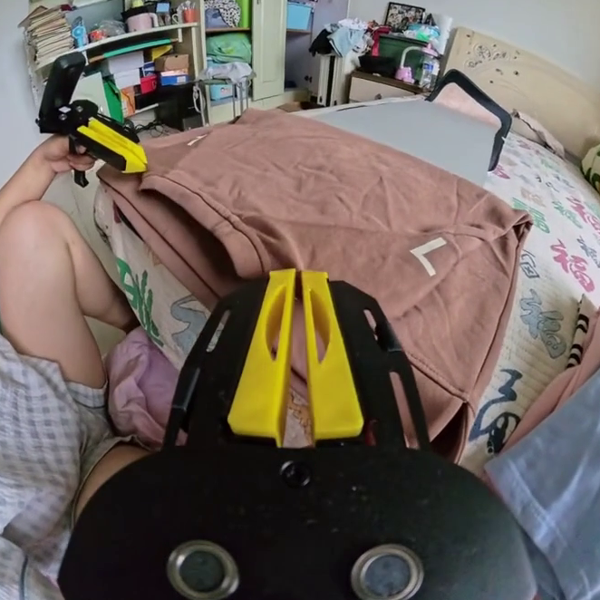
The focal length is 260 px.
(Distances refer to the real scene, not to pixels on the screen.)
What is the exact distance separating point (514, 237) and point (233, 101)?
2599 mm

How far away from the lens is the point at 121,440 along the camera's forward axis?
13.96 inches

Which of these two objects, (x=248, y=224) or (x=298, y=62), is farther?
(x=298, y=62)

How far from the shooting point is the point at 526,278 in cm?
28.7

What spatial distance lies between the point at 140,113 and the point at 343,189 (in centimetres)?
268.4

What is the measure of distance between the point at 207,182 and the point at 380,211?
0.22m

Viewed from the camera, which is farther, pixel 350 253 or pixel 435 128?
pixel 435 128

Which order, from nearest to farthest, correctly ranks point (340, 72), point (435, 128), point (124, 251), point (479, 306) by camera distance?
point (479, 306) → point (124, 251) → point (435, 128) → point (340, 72)

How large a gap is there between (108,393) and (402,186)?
68.2 cm

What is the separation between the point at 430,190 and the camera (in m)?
0.32

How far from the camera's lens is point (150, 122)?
73.77 inches

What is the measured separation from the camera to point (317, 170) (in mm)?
317

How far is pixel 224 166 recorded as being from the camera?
329mm

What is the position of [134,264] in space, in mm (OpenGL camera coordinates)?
(-245, 49, -332)

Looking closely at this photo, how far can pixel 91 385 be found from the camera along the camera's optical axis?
407 mm

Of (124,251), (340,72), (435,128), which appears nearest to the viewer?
(124,251)

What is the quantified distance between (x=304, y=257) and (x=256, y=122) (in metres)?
0.39

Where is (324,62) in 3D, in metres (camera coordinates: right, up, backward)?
(0.204, 1.993, -1.578)

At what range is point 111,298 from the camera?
51.1cm

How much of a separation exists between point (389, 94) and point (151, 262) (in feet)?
6.63

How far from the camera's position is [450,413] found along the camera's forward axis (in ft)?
0.54

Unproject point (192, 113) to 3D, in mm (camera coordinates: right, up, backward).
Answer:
(-903, 1521, -1666)

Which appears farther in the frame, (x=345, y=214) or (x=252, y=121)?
(x=252, y=121)
